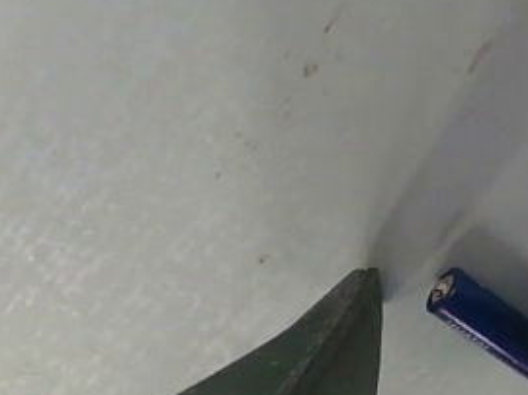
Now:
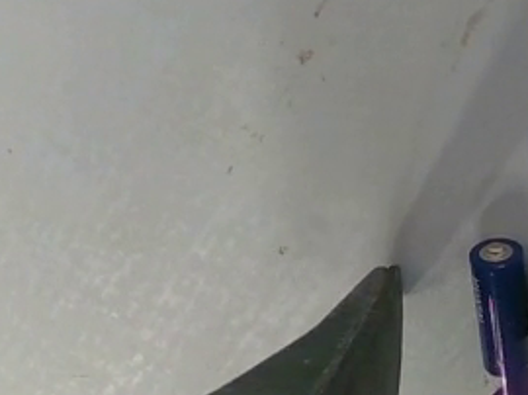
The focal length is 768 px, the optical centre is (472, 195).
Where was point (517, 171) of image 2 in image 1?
[507, 198]
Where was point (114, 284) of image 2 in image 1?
[79, 282]
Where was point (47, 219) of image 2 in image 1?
[14, 211]
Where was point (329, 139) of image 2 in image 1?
[324, 153]
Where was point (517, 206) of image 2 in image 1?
[503, 231]
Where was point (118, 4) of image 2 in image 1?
out of view
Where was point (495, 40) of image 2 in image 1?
[502, 70]
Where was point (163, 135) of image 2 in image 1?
[151, 135]
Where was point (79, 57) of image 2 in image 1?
[70, 49]
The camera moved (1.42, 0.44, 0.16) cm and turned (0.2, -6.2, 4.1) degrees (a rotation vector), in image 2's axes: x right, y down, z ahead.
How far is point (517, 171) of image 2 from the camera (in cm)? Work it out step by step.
In image 1: (507, 198)
Lens distortion: small
With the camera's turn undone = (507, 198) rotated by (-0.2, 6.2, -4.1) degrees = (591, 195)
Disparity in x = 591 - 517 = 74 px
Pixels from centre = 591 - 472 = 119 px
Depth = (focal length * move right - pixels from centre * move ahead) / disparity = (768 * 1.42 - 119 * 0.16) / 74 = (1090.56 - 19.04) / 74 = 1071.52 / 74 = 14.5 cm
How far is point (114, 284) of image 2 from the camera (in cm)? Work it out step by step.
In image 1: (79, 282)
Lens distortion: small
With the camera's turn undone = (79, 282) rotated by (-0.2, 6.2, -4.1) degrees = (185, 304)
Disparity in x = 185 - 114 = 71 px
Pixels from centre = 185 - 472 = -287 px
Depth = (focal length * move right - pixels from centre * move ahead) / disparity = (768 * 1.42 - (-287) * 0.16) / 71 = (1090.56 - (-45.92)) / 71 = 1136.48 / 71 = 16.0 cm
